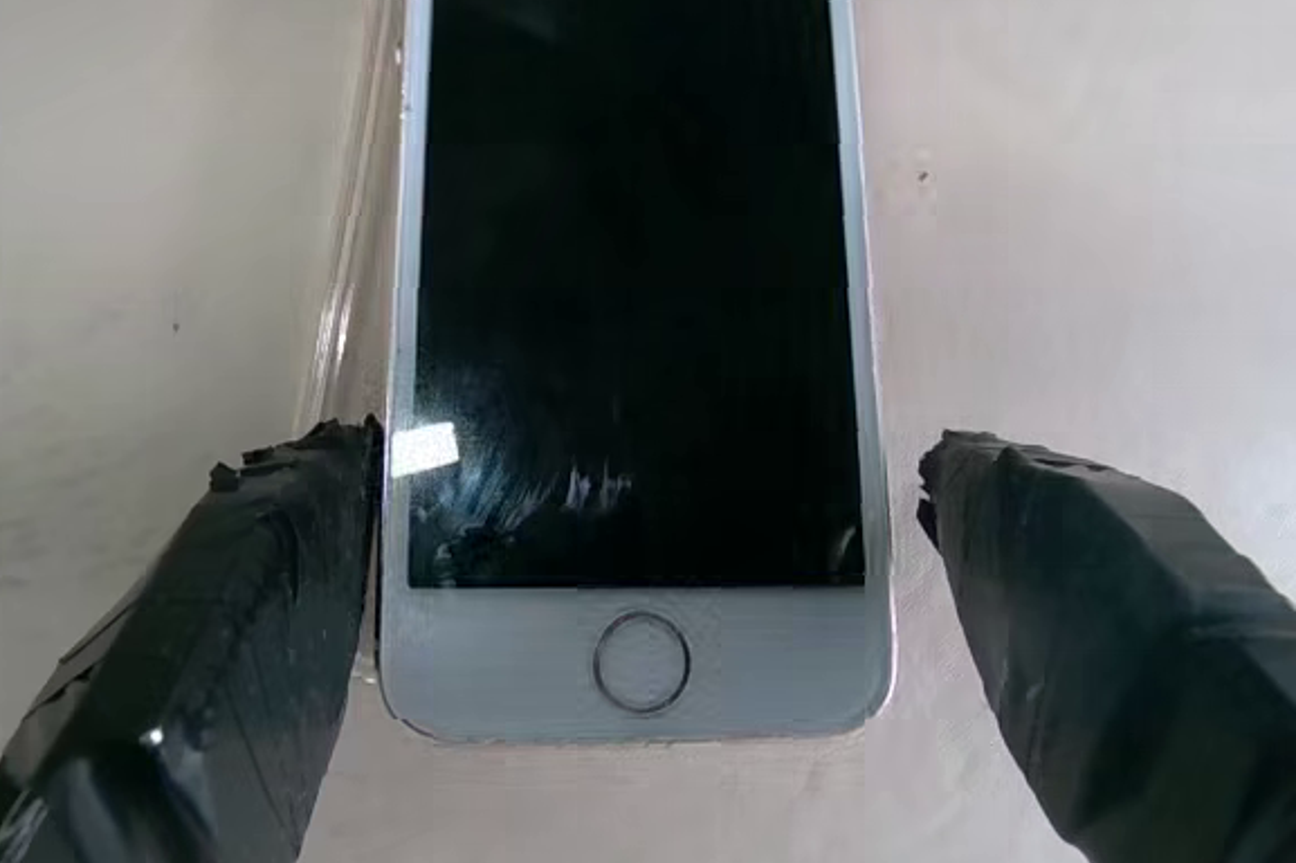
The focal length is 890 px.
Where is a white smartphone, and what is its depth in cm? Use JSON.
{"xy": [639, 542], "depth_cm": 9.3}
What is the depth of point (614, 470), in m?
0.095
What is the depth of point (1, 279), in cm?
10.8
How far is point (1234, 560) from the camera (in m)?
0.065
